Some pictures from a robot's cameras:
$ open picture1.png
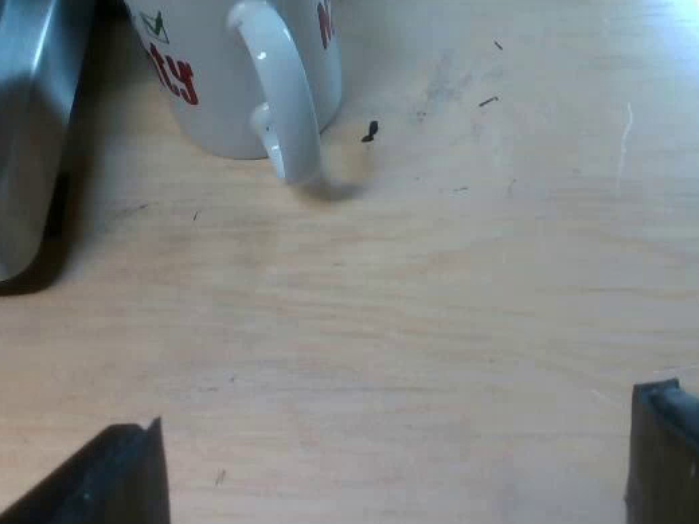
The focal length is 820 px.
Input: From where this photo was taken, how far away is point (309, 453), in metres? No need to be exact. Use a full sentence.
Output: Relative to the camera, point (309, 453) sits at a depth of 0.29 m.
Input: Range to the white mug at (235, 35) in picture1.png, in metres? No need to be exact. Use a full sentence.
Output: The range from the camera to the white mug at (235, 35) in picture1.png is 0.31 m.
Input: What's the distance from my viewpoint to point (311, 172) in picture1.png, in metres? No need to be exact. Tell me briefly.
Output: The depth at point (311, 172) in picture1.png is 0.32 m.
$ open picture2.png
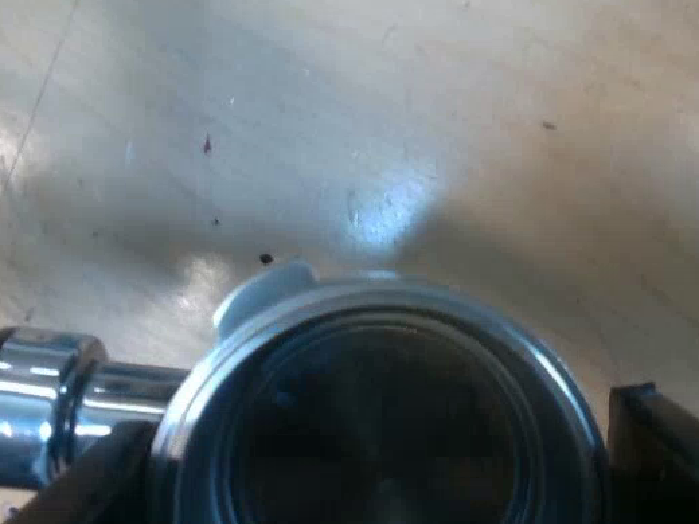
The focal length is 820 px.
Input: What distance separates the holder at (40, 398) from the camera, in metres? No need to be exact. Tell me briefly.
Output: The holder at (40, 398) sits 0.13 m from the camera.
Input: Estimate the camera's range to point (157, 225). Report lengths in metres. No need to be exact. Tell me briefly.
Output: Judging by eye, point (157, 225) is 0.26 m from the camera.
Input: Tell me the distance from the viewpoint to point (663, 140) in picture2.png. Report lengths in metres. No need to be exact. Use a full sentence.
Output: The estimated depth of point (663, 140) in picture2.png from the camera is 0.23 m.
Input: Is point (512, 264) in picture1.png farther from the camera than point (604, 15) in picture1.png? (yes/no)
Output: No
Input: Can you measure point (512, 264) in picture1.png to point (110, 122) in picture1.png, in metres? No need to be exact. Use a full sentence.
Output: Going straight from point (512, 264) in picture1.png to point (110, 122) in picture1.png covers 0.20 m.
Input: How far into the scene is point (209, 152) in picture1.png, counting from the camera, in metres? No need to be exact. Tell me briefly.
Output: Point (209, 152) in picture1.png sits 0.38 m from the camera.
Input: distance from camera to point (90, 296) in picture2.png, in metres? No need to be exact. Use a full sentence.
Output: Measured from the camera, point (90, 296) in picture2.png is 0.27 m away.
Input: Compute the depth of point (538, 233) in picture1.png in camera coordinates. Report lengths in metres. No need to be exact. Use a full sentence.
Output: Point (538, 233) in picture1.png lies at roughly 0.33 m from the camera.
